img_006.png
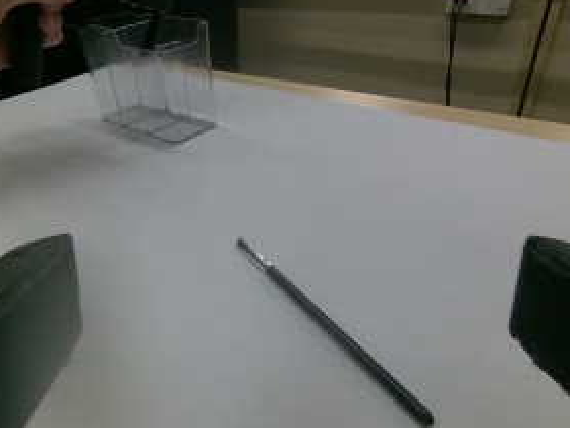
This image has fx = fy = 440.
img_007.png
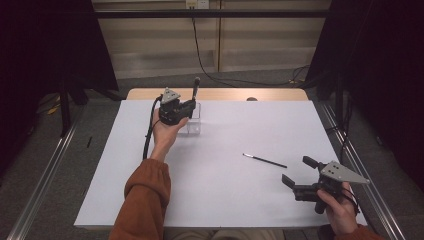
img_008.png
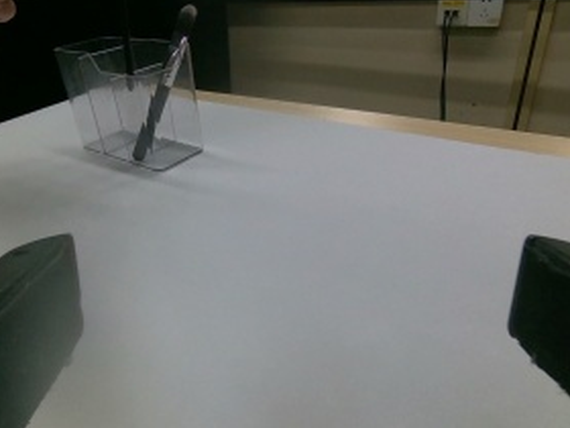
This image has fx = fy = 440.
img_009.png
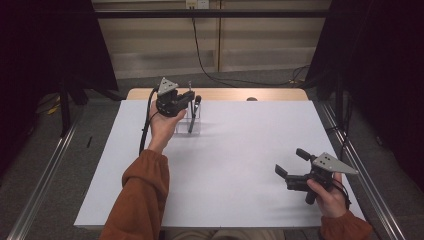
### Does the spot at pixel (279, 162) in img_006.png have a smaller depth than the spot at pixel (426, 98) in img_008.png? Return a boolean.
true

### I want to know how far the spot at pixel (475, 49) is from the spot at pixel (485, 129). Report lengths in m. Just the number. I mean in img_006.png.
1.13

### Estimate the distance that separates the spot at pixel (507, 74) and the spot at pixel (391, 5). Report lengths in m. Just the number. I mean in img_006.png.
0.42

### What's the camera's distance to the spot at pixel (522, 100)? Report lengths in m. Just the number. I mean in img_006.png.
1.40

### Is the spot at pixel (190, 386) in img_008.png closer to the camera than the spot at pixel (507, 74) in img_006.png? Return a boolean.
true

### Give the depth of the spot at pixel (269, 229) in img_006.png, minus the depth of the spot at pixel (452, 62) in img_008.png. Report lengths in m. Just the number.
-1.11

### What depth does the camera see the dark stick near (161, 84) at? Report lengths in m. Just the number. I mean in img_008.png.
0.36

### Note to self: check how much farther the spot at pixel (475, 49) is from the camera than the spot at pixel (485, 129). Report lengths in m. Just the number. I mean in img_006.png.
0.97

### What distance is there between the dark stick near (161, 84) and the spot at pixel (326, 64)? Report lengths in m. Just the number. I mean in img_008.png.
1.34

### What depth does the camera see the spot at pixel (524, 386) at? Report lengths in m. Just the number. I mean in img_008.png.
0.19

